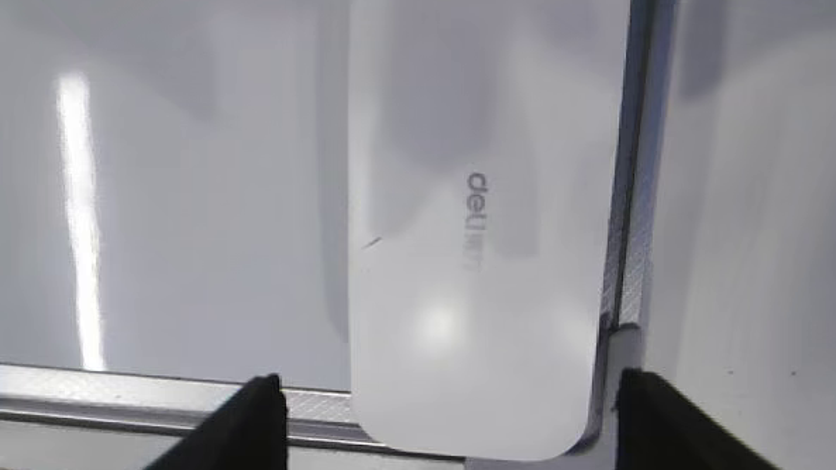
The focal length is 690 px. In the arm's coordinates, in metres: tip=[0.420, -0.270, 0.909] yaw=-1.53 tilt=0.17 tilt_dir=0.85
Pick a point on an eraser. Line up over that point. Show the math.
Eraser: pixel (480, 226)
Where the gripper would land: (467, 317)
Error right in the image ~ 0.003 m
Error up in the image ~ 0.022 m
Image right, in the arm's axes = (cos(yaw), sin(yaw)) = (cos(-1.53), sin(-1.53)) = (0.041, -0.999)
Image up, in the arm's axes = (-sin(yaw), cos(yaw)) = (0.999, 0.041)
Move = error right * image right + error up * image up = 0.003 * (0.041, -0.999) + 0.022 * (0.999, 0.041) = (0.022, -0.002) m
New position = tip + move = (0.420, -0.270) + (0.022, -0.002) = (0.442, -0.272) m
Distance to move = sqrt(0.022**2 + (-0.002)**2) = 0.022 m
Already lined up (within 0.02 m)? 0.022 >= 0.02, so no
